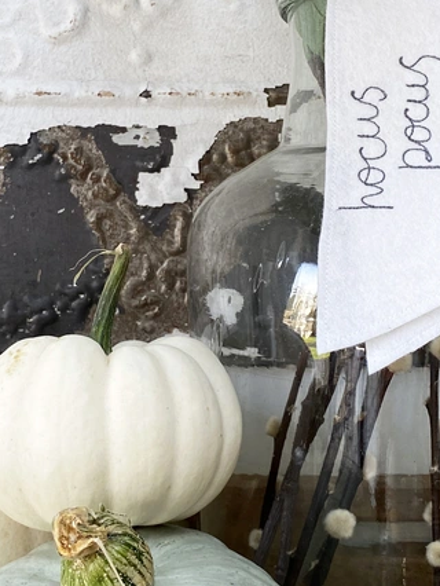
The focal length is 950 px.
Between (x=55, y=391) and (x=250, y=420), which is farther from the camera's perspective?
(x=250, y=420)

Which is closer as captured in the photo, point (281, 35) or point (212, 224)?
point (212, 224)

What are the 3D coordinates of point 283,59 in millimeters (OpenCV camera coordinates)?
(55, -201, 814)

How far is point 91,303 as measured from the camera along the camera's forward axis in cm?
82

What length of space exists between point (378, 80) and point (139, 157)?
0.33 meters

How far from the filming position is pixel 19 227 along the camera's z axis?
82 cm

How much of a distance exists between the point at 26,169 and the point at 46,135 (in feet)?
0.11

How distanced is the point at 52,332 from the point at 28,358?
0.93 feet

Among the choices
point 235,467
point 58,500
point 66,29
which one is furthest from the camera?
point 66,29

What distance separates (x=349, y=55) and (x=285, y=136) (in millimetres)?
152

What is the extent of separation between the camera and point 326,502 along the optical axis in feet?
1.89

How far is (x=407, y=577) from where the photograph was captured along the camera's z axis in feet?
1.87

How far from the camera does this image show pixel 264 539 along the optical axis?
595mm

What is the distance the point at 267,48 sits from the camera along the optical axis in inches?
32.0

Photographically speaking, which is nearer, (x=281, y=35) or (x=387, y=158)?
(x=387, y=158)

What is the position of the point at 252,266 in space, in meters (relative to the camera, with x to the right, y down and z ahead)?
(0.02, -0.02, 0.62)

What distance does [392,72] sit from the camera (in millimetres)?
523

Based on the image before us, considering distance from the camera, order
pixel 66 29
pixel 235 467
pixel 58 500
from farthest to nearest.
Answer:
pixel 66 29 → pixel 235 467 → pixel 58 500

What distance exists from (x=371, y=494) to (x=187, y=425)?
0.12m

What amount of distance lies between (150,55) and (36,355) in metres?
0.36

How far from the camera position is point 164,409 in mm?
524

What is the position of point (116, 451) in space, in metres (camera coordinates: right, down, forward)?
(-0.06, 0.08, 0.51)

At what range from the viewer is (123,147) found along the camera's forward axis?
0.82 meters
